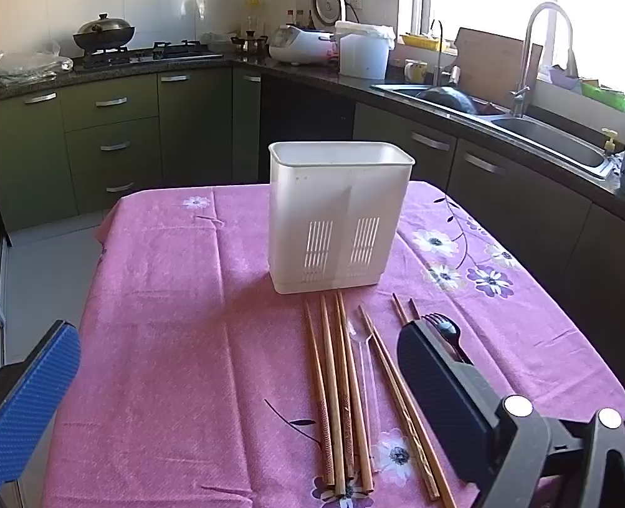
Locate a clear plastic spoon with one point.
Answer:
[366, 372]

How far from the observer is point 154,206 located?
56.6 cm

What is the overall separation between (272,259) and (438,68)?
128.3cm

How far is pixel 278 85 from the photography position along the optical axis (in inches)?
58.78

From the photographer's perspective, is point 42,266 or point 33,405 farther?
point 42,266

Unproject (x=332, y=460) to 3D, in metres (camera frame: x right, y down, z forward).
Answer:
(0.022, 0.162, 0.271)

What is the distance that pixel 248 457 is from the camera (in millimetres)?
267

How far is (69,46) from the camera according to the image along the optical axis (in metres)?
1.570

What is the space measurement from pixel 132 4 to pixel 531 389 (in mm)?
2395

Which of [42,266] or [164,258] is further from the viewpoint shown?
[42,266]

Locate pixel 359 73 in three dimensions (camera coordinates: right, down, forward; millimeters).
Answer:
(209, -696, 1383)

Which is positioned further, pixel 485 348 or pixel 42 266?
pixel 42 266

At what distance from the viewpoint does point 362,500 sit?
24.7 centimetres

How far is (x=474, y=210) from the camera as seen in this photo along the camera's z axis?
0.964 metres

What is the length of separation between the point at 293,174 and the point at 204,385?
8.13 inches

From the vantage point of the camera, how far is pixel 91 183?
5.295 feet

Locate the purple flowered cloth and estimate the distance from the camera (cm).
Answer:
(179, 341), 35.4 cm

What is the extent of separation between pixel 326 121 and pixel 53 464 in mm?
1325

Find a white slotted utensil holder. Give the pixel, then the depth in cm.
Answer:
(338, 219), 38.8 cm

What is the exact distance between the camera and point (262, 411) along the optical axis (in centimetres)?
30.5
